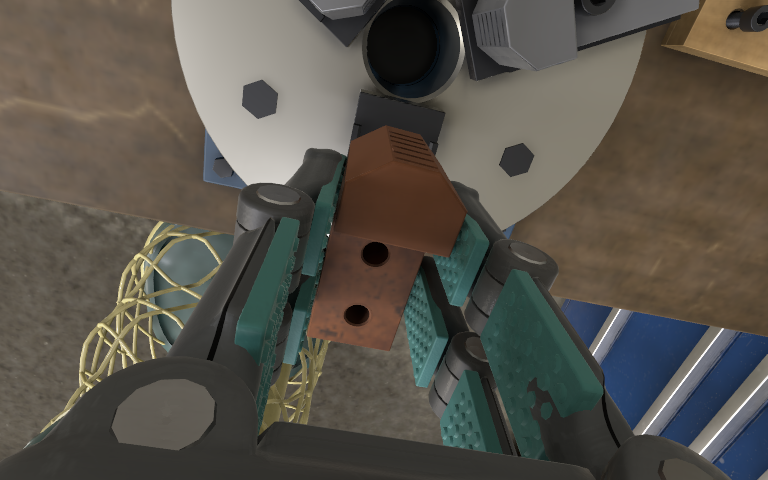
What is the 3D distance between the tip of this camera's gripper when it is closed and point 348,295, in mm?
21

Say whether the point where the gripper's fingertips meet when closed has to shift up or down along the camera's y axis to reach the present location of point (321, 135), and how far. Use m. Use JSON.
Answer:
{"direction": "up", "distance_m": 0.057}

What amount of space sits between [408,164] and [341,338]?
7.9 centimetres

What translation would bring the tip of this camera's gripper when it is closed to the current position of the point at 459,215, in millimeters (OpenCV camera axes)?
(21, -12, -27)

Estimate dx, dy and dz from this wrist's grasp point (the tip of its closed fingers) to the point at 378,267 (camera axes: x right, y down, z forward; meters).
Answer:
(0.000, 0.004, 0.007)

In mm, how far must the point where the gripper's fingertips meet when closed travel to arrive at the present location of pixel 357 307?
35

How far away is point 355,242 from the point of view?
0.131 metres

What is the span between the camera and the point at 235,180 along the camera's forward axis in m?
0.281

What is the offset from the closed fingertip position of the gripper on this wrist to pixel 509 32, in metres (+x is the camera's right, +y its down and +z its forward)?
(0.043, -0.072, 0.000)

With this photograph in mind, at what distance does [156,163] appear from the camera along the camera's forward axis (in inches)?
11.24

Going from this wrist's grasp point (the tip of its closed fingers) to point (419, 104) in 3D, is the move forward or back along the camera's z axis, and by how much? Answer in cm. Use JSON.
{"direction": "forward", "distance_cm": 5.8}

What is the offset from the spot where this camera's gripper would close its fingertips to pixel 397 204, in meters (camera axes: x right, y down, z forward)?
(0.006, -0.014, -0.029)

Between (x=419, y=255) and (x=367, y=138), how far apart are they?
0.137 ft

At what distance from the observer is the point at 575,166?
0.684 ft

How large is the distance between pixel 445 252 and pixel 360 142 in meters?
0.046

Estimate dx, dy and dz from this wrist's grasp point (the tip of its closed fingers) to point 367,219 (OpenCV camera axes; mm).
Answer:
(-2, -10, -28)

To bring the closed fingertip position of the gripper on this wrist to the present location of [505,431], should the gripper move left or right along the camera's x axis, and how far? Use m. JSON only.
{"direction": "right", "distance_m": 0.028}

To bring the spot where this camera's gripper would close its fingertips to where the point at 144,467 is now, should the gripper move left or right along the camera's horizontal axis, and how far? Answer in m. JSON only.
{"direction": "left", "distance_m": 0.016}

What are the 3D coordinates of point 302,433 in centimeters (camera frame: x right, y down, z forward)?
(-0.9, 2.0, 4.2)

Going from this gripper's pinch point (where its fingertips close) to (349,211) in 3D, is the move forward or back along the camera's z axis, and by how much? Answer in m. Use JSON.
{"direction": "back", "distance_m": 0.029}
